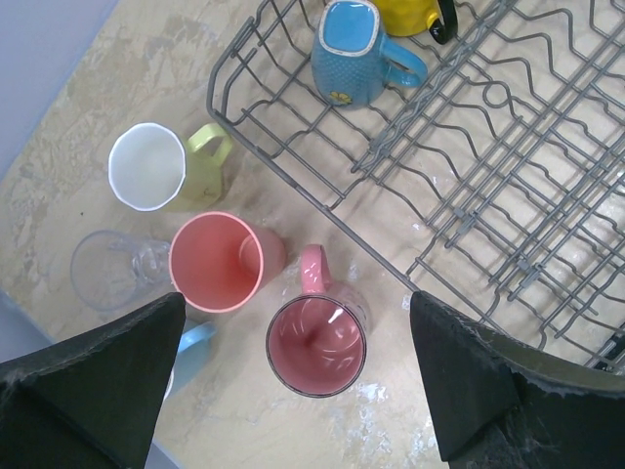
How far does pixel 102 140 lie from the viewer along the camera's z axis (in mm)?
490

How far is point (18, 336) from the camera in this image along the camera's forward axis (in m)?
0.505

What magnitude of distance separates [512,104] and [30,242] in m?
0.623

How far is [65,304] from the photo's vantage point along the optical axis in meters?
0.498

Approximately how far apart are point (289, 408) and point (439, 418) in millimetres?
368

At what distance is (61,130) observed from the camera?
50.1cm

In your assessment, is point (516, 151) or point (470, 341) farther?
point (516, 151)

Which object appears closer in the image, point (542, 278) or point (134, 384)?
point (134, 384)

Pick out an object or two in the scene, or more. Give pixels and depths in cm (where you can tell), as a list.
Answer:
- dark pink glass mug [316,345]
- half-hidden blue cup [192,344]: 36.6 cm
- pink cup [217,262]: 40.1 cm
- clear glass [108,269]
- lime-yellow mug [147,166]: 39.7 cm

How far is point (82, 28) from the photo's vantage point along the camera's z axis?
478 mm

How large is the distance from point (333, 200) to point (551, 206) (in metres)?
0.231

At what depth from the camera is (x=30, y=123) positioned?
1.653 feet

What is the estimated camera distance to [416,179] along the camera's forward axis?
16.52 inches

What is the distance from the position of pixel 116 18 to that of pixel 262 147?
0.266 m

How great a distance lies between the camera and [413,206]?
0.418 metres

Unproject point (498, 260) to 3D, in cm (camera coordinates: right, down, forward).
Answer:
(19.4, 2.4, 40.4)

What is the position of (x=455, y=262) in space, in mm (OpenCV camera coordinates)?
(150, 27, 413)

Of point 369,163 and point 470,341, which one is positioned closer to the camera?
point 470,341
